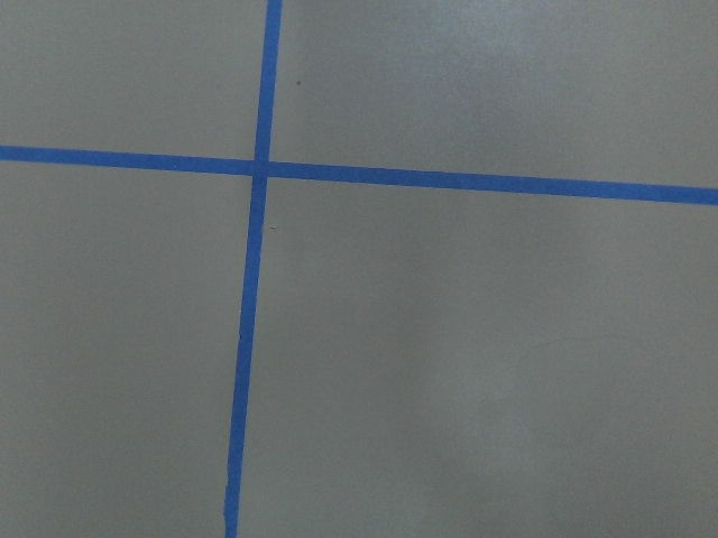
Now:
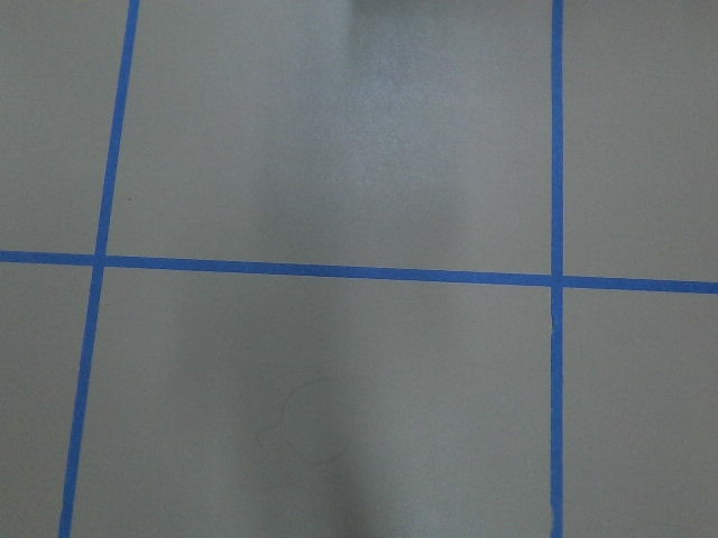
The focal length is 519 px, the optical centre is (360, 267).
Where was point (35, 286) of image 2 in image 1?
[177, 202]
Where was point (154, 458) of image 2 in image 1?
[340, 428]
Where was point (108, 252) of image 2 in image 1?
[270, 158]
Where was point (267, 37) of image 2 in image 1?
out of view
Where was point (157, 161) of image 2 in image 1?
[334, 29]
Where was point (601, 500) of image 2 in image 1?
out of view
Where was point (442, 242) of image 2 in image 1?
out of view
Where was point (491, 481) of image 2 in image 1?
out of view
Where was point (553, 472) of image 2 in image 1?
out of view
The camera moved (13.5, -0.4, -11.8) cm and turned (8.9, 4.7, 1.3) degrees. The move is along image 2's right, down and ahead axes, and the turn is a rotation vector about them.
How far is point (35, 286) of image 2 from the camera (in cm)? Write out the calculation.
Match in image 1: (177, 202)
Lens distortion: small
Corrected for the turn = (177, 202) rotated by (-8.9, -4.7, -1.3) degrees = (128, 287)
Disparity in x = 128 - 35 = 93 px
Pixels from centre = 128 - 360 = -232 px
Depth = (focal length * move right - pixels from centre * move ahead) / disparity = (519 * 13.5 - (-232) * (-11.8)) / 93 = (7006.5 - 2737.6) / 93 = 4268.9 / 93 = 45.9 cm
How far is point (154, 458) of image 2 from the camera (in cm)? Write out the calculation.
Match in image 1: (340, 428)
Lens distortion: small
Corrected for the turn = (340, 428) rotated by (-8.9, -4.7, -1.3) degrees = (299, 524)
Disparity in x = 299 - 154 = 145 px
Pixels from centre = 299 - 360 = -61 px
Depth = (focal length * move right - pixels from centre * move ahead) / disparity = (519 * 13.5 - (-61) * (-11.8)) / 145 = (7006.5 - 719.8) / 145 = 6286.7 / 145 = 43.4 cm
